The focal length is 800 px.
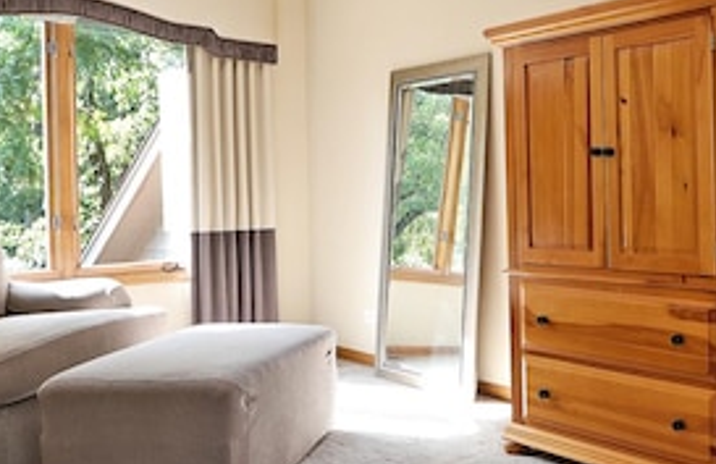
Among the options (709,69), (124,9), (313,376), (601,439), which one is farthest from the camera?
(124,9)

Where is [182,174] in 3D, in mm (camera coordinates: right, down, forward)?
(-942, -335, 4865)

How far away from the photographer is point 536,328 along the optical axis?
2.89 meters

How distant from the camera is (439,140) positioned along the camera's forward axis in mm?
4041

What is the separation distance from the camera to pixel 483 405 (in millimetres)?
3748

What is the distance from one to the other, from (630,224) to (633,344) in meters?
0.40

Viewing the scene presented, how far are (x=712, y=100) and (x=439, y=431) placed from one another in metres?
1.83

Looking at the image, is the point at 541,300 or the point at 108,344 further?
the point at 108,344

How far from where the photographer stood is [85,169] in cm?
471

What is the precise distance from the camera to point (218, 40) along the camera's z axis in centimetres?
482

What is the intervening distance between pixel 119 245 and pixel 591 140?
3.02 meters

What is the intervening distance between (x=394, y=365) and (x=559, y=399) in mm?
1595

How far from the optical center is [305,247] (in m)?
5.21

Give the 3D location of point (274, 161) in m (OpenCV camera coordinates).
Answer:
(-0.46, -0.43, 5.07)

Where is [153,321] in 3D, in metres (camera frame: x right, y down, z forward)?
(-0.85, 0.39, 3.83)

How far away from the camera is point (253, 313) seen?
492 cm

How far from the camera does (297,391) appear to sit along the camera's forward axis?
3082 millimetres

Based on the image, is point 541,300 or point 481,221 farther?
point 481,221

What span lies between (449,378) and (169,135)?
2179 millimetres

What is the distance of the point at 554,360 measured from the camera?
111 inches

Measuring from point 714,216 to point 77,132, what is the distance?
11.5ft

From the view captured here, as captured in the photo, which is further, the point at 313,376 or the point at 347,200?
the point at 347,200

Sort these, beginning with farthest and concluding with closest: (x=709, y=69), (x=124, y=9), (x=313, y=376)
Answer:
(x=124, y=9) → (x=313, y=376) → (x=709, y=69)
